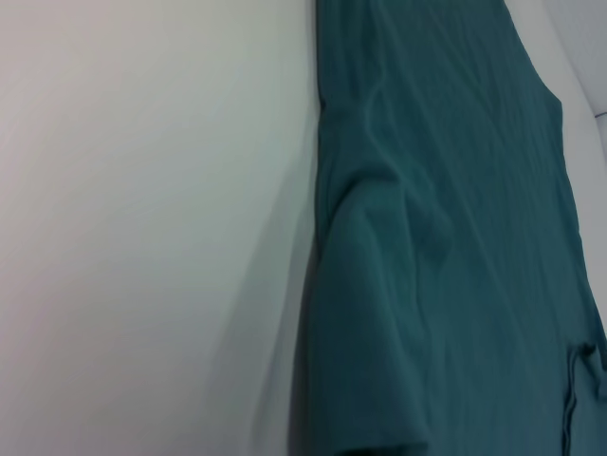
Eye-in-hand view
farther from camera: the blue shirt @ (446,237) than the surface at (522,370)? no
